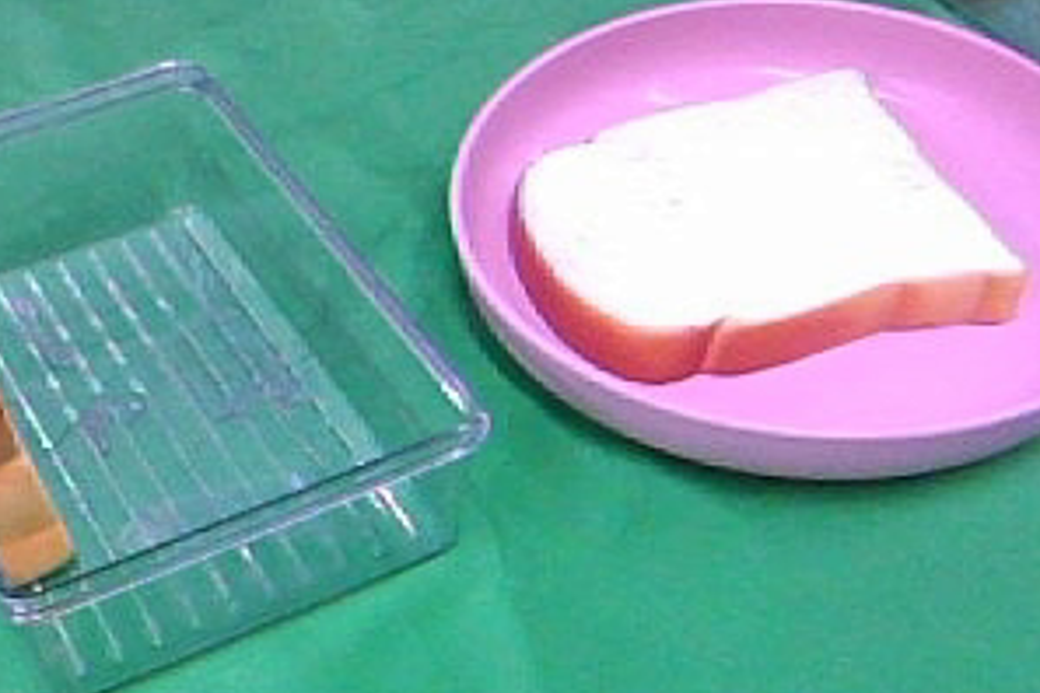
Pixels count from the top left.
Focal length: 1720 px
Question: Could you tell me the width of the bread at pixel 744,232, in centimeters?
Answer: Approximately 13.3cm

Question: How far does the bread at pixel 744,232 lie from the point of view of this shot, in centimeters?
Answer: Approximately 51.8cm

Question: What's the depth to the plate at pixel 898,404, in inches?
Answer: Approximately 19.5in

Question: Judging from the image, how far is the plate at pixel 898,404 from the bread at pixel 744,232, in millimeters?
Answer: Approximately 69mm

